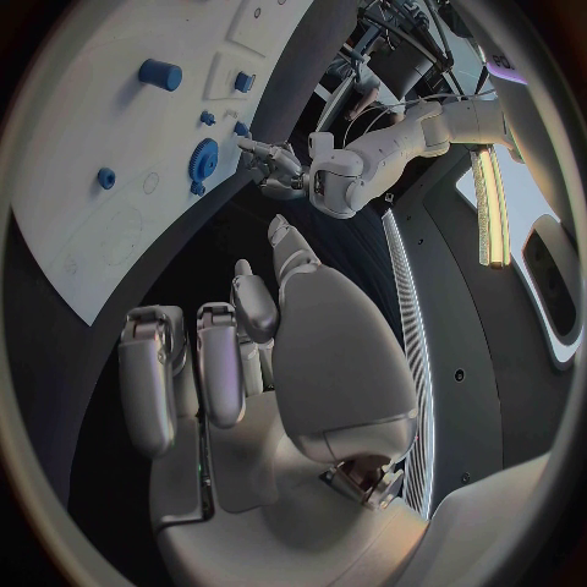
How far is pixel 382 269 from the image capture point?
159.8cm

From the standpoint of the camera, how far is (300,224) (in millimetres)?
1012

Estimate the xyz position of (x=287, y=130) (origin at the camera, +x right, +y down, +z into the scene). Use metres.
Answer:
(-0.004, -0.524, 0.536)

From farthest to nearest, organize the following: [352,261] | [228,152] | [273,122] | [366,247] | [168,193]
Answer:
[366,247] > [352,261] > [273,122] > [228,152] > [168,193]

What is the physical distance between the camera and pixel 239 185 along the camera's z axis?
0.456 metres

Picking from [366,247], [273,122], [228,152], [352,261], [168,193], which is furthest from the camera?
[366,247]

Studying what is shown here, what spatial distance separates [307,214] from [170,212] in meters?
1.027

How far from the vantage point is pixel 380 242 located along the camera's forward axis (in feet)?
6.493

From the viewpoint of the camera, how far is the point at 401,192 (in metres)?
2.298

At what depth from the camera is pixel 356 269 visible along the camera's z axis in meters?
1.224

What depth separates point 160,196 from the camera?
6.66 inches

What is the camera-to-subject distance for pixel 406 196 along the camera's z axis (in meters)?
2.182

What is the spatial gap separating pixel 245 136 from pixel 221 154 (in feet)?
0.172

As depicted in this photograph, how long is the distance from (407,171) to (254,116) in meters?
3.017

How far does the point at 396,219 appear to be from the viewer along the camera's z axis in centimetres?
223.7

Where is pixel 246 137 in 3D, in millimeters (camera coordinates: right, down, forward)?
(-81, -239, 255)

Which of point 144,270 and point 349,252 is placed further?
point 349,252

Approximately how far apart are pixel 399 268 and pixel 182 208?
223.8cm

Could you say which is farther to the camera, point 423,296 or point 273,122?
point 423,296

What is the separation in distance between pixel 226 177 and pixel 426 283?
1916 mm

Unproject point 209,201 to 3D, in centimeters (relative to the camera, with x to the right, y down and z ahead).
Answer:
(-18.4, -17.2, 33.4)

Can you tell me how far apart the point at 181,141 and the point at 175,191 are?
0.067 metres

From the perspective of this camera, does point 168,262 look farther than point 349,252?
No
